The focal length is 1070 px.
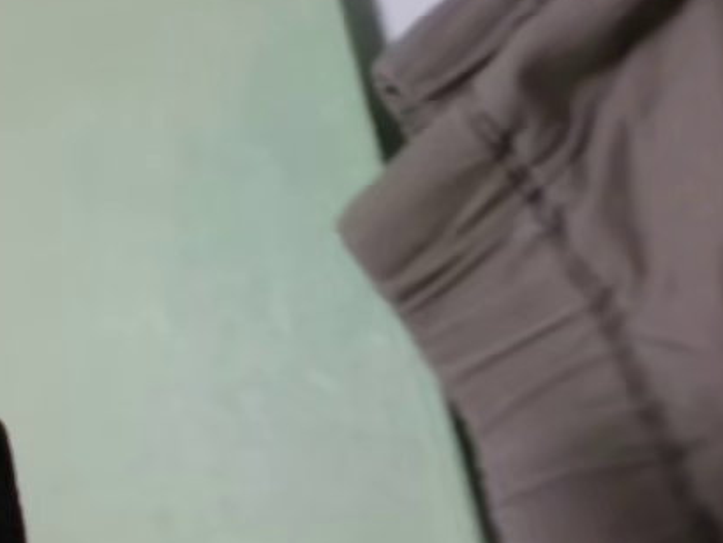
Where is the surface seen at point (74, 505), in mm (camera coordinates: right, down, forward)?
(-78, 63, 301)

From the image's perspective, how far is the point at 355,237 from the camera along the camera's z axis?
0.803ft

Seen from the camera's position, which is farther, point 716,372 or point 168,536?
point 168,536

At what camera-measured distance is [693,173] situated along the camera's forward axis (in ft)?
0.757

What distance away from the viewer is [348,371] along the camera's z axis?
28.1 cm

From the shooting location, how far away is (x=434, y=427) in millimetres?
272

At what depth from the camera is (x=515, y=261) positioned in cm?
24.1

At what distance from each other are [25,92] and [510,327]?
16.5 centimetres

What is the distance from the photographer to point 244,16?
0.978 feet

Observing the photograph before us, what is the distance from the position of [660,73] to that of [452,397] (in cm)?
8.9

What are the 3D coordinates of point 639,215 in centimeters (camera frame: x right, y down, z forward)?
(6.1, -1.2, 23.5)

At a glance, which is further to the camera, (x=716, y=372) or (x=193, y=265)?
(x=193, y=265)

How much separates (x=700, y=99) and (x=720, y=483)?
0.082m

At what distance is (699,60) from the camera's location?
0.236 m

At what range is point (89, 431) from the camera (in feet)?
0.989

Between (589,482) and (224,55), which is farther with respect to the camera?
(224,55)

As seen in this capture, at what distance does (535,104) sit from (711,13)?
1.80 inches

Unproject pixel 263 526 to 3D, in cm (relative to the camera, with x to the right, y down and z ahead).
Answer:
(-2.5, 6.6, 28.4)

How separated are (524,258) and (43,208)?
14.8 centimetres

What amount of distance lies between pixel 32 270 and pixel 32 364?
0.087 feet

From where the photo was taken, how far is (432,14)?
0.855 ft
